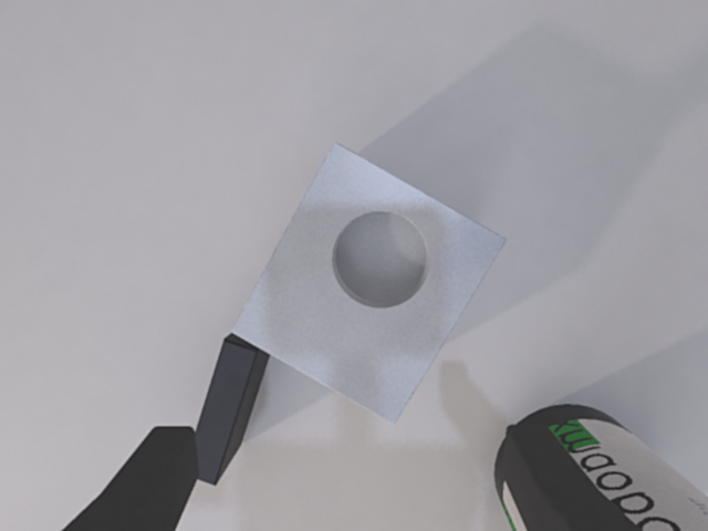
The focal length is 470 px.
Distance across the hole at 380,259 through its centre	3 centimeters
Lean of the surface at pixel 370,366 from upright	90°
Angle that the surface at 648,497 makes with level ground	90°
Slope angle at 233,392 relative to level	0°
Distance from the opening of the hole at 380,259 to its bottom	1 centimeter
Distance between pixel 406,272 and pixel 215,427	9 centimeters
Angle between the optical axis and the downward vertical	6°
